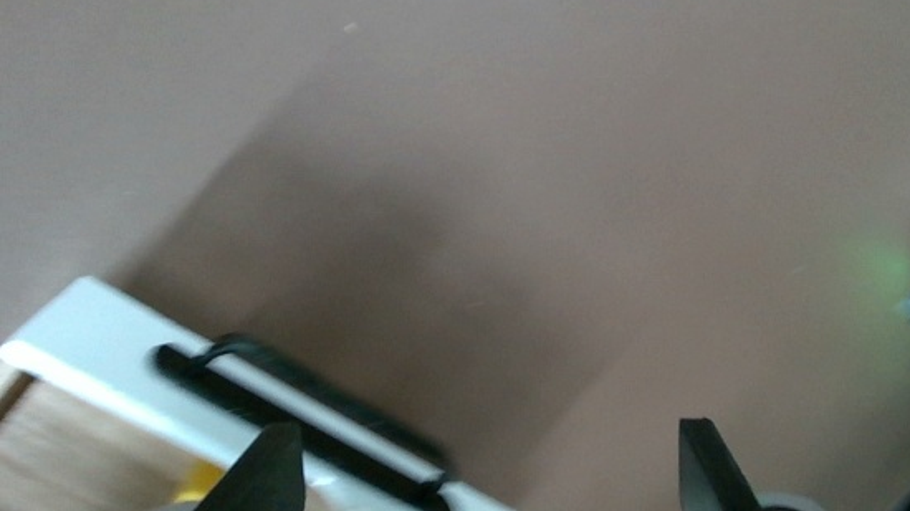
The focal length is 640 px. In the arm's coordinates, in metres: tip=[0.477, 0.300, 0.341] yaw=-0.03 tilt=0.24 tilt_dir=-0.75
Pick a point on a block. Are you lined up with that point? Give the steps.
Block: pixel (199, 475)
Going straight down, the gripper lands at: (432, 155)
Gap right in the image ≈ -0.138 m
Gap up in the image ≈ -0.132 m
Image right, in the arm's axes = (cos(yaw), sin(yaw)) = (cos(-0.03), sin(-0.03)) = (1.000, -0.030)
Image up, in the arm's axes = (-sin(yaw), cos(yaw)) = (0.030, 1.000)
Move = gap right × image right + gap up × image up = -0.138 × (1.000, -0.030) + (-0.132) × (0.030, 1.000) = (-0.142, -0.128) m
Target = tip + move = (0.477, 0.300) + (-0.142, -0.128) = (0.335, 0.172) m
Length of the move = √((-0.142)² + (-0.128)²) = 0.191 m
Lined up (within 0.02 m)? 0.191 ≥ 0.02, so no
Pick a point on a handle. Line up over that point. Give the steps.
Handle: pixel (363, 415)
Going straight down, the gripper lands at: (432, 155)
Gap right in the image ≈ -0.053 m
Gap up in the image ≈ -0.122 m
Image right, in the arm's axes = (cos(yaw), sin(yaw)) = (cos(-0.03), sin(-0.03)) = (1.000, -0.030)
Image up, in the arm's axes = (-sin(yaw), cos(yaw)) = (0.030, 1.000)
Move = gap right × image right + gap up × image up = -0.053 × (1.000, -0.030) + (-0.122) × (0.030, 1.000) = (-0.057, -0.120) m
Target = tip + move = (0.477, 0.300) + (-0.057, -0.120) = (0.420, 0.180) m
Length of the move = √((-0.057)² + (-0.120)²) = 0.133 m
Lined up before moving (within 0.02 m)? 0.133 ≥ 0.02, so no
